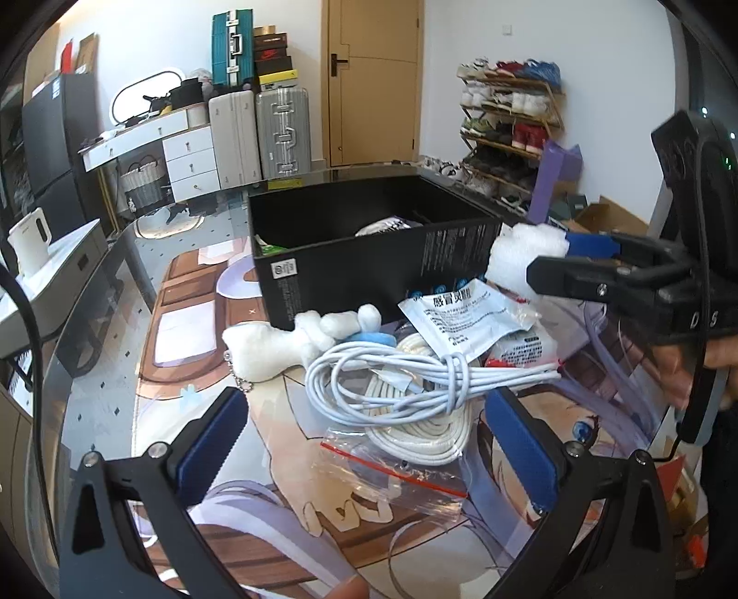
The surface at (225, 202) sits 1.696 m from the camera.
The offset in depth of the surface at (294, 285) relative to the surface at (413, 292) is -0.036 m.
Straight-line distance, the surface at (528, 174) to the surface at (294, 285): 1.688 m.
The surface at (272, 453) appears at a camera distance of 0.130 m.
